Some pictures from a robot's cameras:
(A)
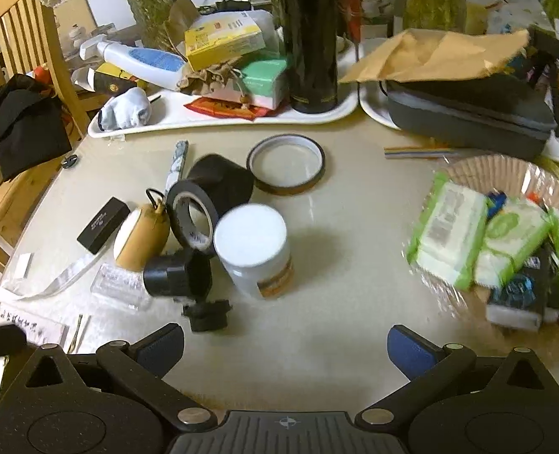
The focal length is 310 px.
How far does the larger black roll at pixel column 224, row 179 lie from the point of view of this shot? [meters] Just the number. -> 0.26
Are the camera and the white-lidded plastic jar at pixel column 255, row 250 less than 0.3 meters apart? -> Yes.
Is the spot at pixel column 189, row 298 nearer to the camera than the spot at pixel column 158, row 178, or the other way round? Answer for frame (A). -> spot at pixel column 189, row 298
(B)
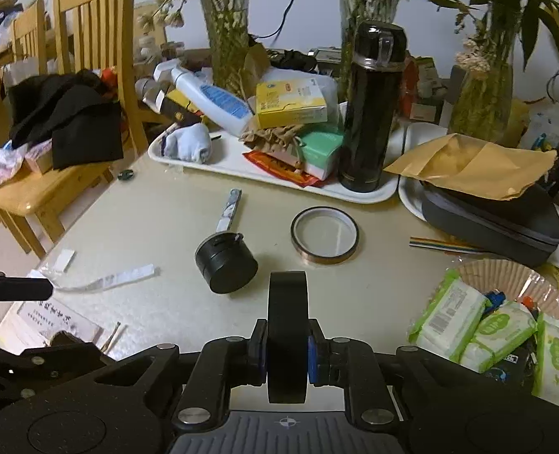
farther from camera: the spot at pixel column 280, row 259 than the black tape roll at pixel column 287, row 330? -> Yes.
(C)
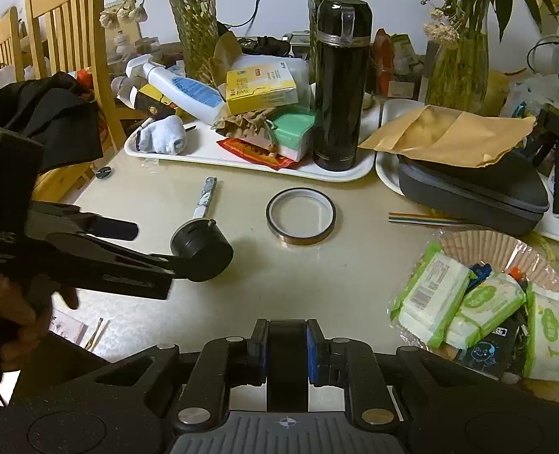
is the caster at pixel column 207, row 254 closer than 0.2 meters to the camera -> No.
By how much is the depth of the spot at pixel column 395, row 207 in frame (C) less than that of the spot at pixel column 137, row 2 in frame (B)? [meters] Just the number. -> 0.58
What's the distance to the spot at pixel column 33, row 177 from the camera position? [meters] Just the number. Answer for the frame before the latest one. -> 0.57
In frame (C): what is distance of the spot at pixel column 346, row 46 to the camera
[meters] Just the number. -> 0.30
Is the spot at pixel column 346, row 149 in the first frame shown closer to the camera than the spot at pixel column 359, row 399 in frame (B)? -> No.
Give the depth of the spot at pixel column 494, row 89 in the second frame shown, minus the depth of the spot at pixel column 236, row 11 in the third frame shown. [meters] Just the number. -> -0.53
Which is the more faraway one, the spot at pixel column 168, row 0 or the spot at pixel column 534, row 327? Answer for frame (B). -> spot at pixel column 168, row 0
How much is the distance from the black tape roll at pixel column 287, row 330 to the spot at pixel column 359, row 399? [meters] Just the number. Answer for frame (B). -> 0.06
